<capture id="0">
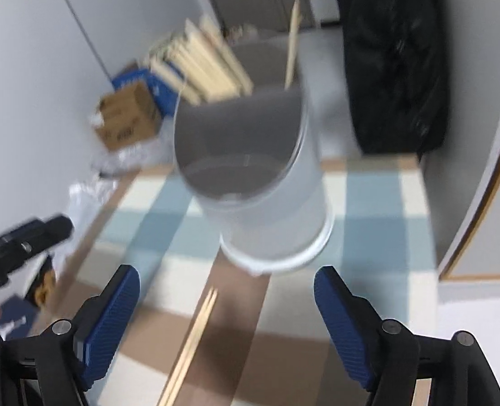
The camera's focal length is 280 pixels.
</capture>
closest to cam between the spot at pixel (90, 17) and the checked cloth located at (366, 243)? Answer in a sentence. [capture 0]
I'd say the checked cloth located at (366, 243).
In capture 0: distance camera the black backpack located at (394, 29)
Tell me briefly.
266 mm or so.
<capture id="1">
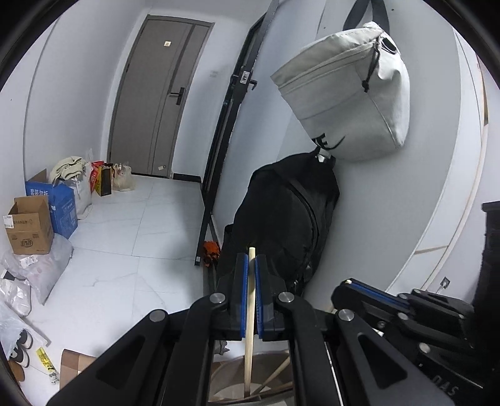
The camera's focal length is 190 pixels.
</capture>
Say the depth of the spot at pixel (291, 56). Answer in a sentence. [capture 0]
The camera is 178 mm from the spot at pixel (291, 56).
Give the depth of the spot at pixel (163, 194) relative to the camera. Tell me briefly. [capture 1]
Around 1722 mm.
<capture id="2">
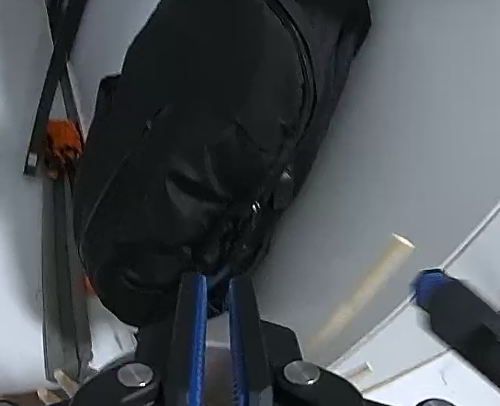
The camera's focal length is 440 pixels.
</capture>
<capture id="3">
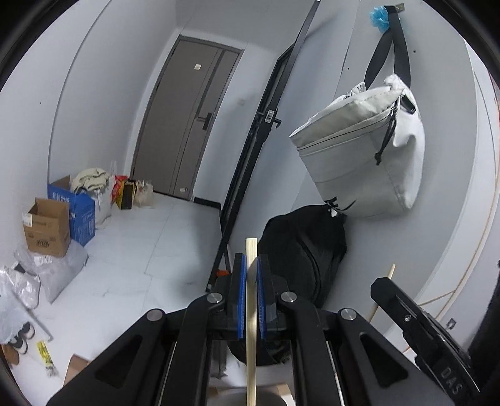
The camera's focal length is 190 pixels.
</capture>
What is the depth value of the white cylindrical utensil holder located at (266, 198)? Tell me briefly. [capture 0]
Roughly 177 mm from the viewpoint.
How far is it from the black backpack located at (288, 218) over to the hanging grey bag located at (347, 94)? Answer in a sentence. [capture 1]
They're about 224 mm apart.
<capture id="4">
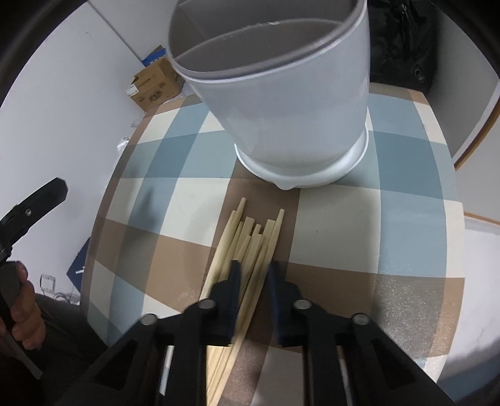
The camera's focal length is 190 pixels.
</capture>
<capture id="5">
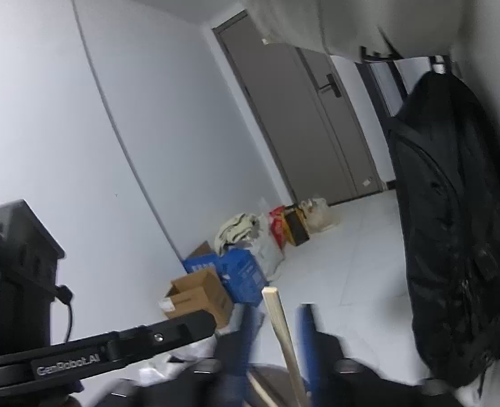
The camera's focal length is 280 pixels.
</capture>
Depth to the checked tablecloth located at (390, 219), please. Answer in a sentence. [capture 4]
The depth is 113 mm.
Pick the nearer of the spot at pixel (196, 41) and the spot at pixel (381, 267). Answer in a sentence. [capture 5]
It looks like the spot at pixel (381, 267) is nearer.
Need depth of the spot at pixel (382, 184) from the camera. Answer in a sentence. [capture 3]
I'd say 242 mm.
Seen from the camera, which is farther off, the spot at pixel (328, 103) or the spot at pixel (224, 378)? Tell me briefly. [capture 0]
The spot at pixel (328, 103), I'd say.
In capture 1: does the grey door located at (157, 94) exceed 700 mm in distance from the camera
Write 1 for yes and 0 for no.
1
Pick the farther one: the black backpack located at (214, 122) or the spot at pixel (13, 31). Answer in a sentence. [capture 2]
The farther one is the spot at pixel (13, 31).
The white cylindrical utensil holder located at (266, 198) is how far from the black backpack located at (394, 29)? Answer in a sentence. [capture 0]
The distance is about 286 mm.
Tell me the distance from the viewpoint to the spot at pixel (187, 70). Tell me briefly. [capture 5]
1957 mm or so.
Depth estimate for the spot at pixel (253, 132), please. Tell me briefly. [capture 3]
About 1876 mm.
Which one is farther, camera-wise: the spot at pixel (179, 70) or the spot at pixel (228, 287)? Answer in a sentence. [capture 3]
I'd go with the spot at pixel (179, 70).
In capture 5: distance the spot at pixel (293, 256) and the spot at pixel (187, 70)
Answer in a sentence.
They're about 1604 mm apart.
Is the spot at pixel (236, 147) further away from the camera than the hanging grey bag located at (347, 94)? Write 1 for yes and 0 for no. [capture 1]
1
